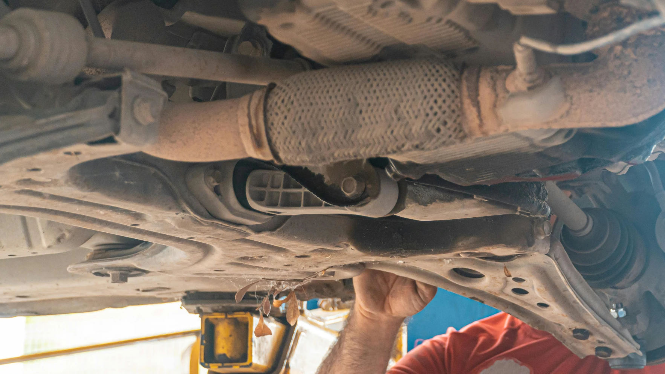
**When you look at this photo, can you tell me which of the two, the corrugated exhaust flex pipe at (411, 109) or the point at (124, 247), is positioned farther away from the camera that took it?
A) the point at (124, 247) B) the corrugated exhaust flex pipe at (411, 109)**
A

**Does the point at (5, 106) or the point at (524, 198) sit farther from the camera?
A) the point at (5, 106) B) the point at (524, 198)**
B

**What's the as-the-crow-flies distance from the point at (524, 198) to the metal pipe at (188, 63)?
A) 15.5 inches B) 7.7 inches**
A

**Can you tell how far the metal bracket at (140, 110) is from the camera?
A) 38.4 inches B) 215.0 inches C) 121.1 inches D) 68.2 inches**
A

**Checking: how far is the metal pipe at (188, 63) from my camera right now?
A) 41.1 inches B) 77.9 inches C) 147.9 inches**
A

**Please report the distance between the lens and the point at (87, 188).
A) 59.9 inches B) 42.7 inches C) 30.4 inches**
B

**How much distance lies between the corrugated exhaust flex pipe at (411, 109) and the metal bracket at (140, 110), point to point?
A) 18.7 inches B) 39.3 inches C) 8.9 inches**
C

